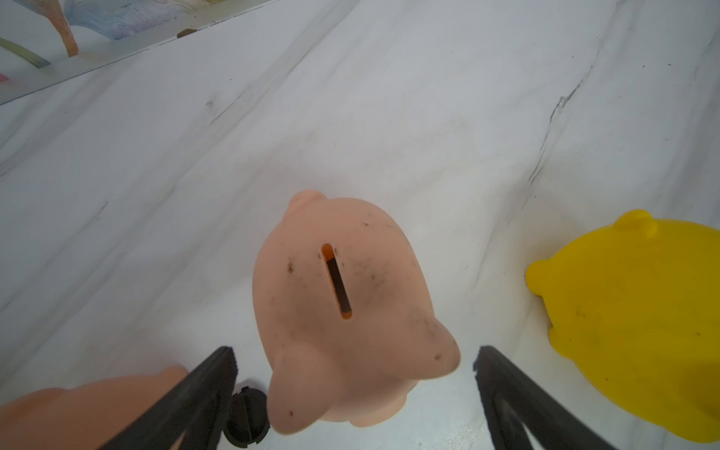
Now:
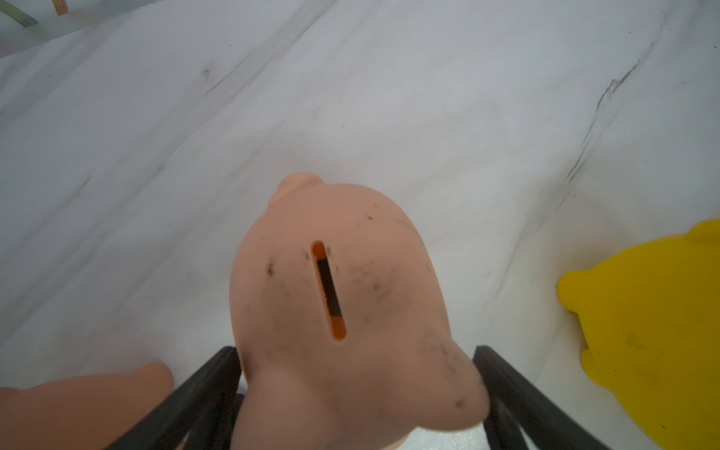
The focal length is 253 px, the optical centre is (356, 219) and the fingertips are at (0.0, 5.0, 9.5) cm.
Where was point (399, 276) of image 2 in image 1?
[391, 268]
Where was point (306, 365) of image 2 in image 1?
[320, 337]
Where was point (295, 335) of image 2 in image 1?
[310, 315]
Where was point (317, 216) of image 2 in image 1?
[324, 224]
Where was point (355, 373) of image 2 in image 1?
[357, 340]
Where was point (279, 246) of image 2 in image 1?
[296, 249]
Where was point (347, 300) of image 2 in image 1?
[351, 288]
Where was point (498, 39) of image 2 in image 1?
[464, 65]
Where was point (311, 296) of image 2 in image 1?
[324, 286]
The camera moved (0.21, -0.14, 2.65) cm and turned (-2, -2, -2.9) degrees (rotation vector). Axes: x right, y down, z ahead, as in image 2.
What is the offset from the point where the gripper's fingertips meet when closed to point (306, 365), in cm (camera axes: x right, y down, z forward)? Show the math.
Match in image 1: (320, 337)
Lens distortion: small
Corrected for the turn = (320, 337) rotated by (2, 2, 2.9) degrees = (324, 324)
Parallax in y = 324 - 365 = -41 px
Pixels from centre = 324 - 219 = 105 px
Depth = (focal length * move down - pixels from centre * move ahead) / parallax = (253 * (-0.14) - 105 * 2.65) / (-41) = (-35.42 - 278.25) / (-41) = -313.67 / (-41) = 7.7 cm
Right of the camera ~ -1.5 cm
Down from the camera ~ 4.1 cm
Offset = (right, down, depth) - fingertips = (-1.5, 4.1, 7.7) - (0.0, 5.0, 9.5) = (-1.5, -0.9, -1.8) cm
If I closed now, would that point be between the fingertips? maybe
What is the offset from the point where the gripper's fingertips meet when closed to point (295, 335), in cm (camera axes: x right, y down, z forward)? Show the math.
Match in image 1: (310, 315)
Lens distortion: small
Corrected for the turn = (310, 315) rotated by (2, 2, 2.9) degrees = (315, 302)
Parallax in y = 302 - 335 = -33 px
Pixels from centre = 302 - 219 = 83 px
Depth = (focal length * move down - pixels from centre * move ahead) / parallax = (253 * (-0.14) - 83 * 2.65) / (-33) = (-35.42 - 219.95) / (-33) = -255.37 / (-33) = 7.7 cm
Right of the camera ~ -1.9 cm
Down from the camera ~ 3.3 cm
Offset = (right, down, depth) - fingertips = (-1.9, 3.3, 7.7) - (0.0, 5.0, 9.5) = (-1.9, -1.7, -1.8) cm
If I closed now, would that point be between the fingertips? no
